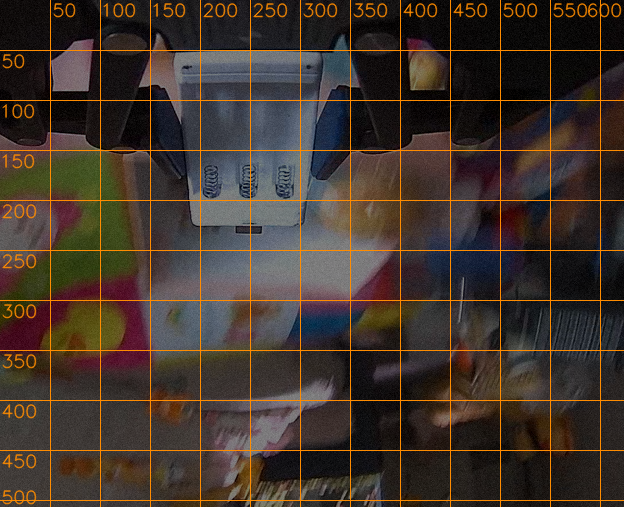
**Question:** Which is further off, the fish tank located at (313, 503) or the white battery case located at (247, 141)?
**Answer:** the fish tank

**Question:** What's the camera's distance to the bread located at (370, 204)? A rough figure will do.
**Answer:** approximately 27 centimeters

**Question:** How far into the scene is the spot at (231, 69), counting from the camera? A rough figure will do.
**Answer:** approximately 10 centimeters

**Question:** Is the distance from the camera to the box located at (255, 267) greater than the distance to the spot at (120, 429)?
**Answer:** nope

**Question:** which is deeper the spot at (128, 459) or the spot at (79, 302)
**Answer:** the spot at (128, 459)

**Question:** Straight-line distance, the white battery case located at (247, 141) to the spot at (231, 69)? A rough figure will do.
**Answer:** approximately 2 centimeters

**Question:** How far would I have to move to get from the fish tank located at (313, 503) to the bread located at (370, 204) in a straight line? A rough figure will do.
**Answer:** approximately 257 centimeters

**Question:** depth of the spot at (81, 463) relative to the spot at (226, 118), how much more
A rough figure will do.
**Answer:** approximately 107 centimeters

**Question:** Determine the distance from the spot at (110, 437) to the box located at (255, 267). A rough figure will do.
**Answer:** approximately 122 centimeters

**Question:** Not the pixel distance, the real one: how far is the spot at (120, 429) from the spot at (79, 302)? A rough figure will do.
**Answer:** approximately 111 centimeters

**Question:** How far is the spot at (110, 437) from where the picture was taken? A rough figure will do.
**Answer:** approximately 124 centimeters

